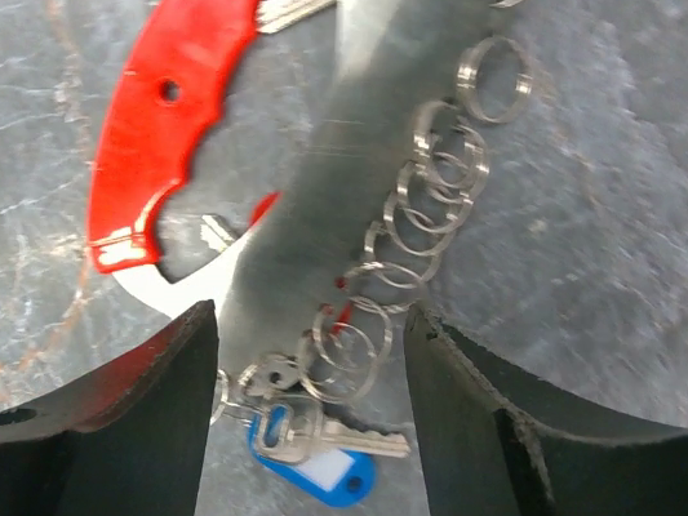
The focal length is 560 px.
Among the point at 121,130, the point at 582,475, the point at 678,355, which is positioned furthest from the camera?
the point at 678,355

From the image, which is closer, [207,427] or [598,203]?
[207,427]

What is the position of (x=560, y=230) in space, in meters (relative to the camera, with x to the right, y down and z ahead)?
(0.066, -0.009, 0.174)

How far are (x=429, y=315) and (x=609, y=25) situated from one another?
0.10 meters

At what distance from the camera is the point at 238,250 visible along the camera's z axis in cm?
17.2

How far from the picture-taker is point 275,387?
0.18 metres

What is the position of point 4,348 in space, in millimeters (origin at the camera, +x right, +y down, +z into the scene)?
(-112, 30, 179)

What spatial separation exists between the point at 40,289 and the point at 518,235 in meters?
0.15

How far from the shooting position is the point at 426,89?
161 millimetres

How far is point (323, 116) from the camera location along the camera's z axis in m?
0.16

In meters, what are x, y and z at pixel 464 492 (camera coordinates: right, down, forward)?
(0.019, 0.038, 0.092)

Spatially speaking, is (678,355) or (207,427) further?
(678,355)

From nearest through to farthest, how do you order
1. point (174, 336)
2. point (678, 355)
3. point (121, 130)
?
point (174, 336) < point (121, 130) < point (678, 355)

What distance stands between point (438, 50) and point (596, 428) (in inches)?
4.74

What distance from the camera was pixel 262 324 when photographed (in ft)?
0.59

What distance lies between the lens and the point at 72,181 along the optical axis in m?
0.17

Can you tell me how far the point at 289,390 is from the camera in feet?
0.61

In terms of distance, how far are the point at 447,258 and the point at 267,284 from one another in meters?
0.06

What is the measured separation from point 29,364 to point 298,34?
13.7 cm

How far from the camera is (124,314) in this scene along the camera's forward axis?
0.579 feet

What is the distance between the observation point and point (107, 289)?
17.4cm

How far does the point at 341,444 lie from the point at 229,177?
9.7 cm

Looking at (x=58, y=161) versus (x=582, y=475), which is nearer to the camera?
(x=582, y=475)
